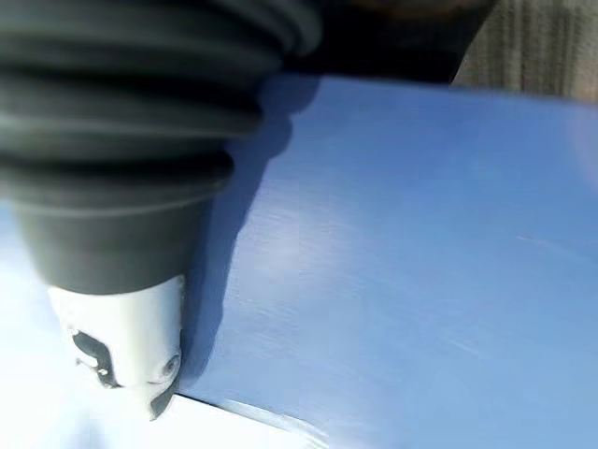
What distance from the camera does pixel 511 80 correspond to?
24.34 inches

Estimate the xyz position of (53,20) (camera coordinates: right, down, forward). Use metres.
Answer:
(-0.070, -0.067, 0.089)

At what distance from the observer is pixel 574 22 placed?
0.501 m

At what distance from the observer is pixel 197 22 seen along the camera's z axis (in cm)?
10.2

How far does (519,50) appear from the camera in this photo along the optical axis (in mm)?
578

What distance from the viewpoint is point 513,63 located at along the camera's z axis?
59.9 cm

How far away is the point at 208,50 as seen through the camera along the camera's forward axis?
0.104 m

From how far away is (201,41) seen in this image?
0.334 ft

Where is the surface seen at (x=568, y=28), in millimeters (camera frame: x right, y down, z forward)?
(507, -375, 511)

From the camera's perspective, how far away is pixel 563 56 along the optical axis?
54.1 centimetres

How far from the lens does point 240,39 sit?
10.9 cm
